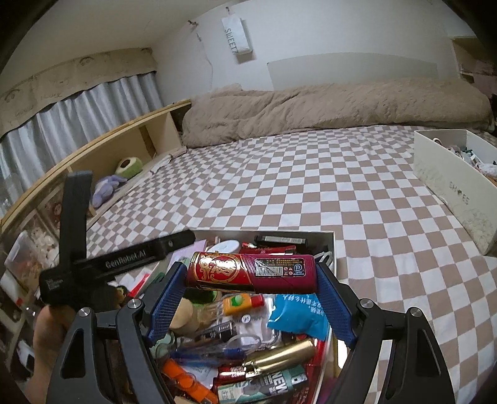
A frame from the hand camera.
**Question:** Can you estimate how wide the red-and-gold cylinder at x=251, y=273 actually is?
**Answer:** ~2.2 cm

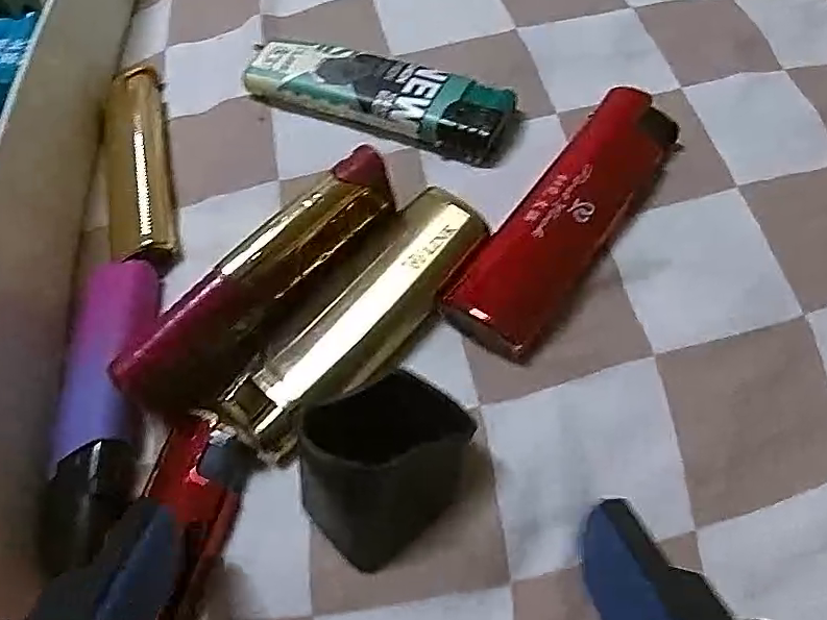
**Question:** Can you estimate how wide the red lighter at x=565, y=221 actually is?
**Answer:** ~2.2 cm

